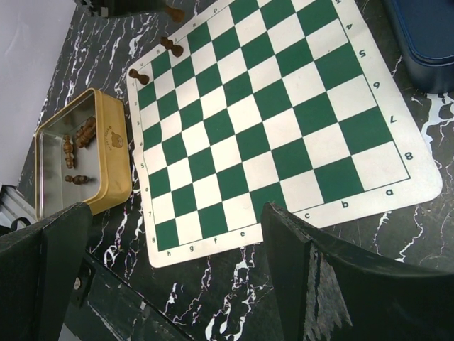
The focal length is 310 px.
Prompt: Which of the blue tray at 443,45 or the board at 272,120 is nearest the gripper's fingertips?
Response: the board

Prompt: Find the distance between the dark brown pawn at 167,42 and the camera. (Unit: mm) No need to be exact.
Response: approx. 434 mm

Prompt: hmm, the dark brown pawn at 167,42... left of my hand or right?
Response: left

